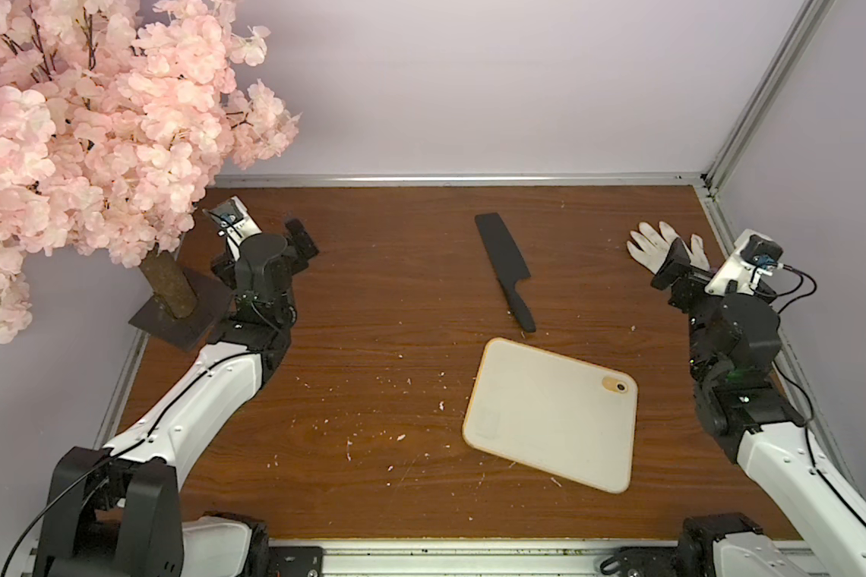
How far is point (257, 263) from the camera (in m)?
0.631
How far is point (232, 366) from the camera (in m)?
0.576
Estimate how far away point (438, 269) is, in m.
1.071
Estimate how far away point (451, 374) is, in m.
0.938
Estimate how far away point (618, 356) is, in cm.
96.9
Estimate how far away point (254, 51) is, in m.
0.686
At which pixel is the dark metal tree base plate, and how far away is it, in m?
(153, 319), 1.024 m
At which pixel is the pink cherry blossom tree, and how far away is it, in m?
(144, 103), 0.652 m
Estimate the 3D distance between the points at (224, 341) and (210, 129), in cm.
25.4
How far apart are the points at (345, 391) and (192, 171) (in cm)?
47.1
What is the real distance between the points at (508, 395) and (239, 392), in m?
0.483
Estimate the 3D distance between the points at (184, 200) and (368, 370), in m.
0.437
